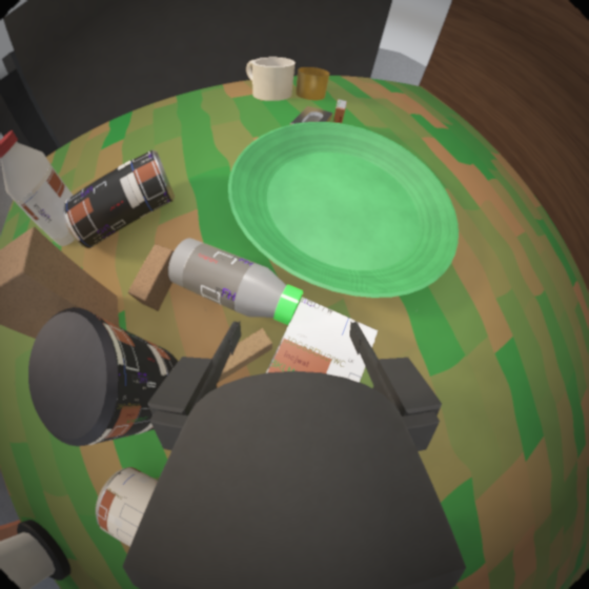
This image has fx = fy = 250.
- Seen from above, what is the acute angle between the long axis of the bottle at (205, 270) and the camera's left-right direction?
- 22 degrees
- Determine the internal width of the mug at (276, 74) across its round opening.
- 6.9 centimetres
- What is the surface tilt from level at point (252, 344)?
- 0 degrees
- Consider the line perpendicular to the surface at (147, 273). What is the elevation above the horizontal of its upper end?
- 90 degrees
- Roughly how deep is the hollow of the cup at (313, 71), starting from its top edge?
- 5.0 centimetres
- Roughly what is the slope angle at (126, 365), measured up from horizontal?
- 90 degrees
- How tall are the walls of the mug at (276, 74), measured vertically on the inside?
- 6.6 centimetres
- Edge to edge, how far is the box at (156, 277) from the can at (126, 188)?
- 5.5 centimetres
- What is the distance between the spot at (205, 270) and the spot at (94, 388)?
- 12.0 centimetres
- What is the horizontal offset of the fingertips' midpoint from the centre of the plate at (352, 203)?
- 17.9 centimetres
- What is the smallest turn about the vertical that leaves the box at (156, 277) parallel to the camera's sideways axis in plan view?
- 72 degrees
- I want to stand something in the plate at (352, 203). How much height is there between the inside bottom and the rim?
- 2.9 centimetres
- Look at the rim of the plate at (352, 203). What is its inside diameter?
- 25.9 centimetres
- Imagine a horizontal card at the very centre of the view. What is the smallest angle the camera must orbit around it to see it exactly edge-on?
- 68 degrees
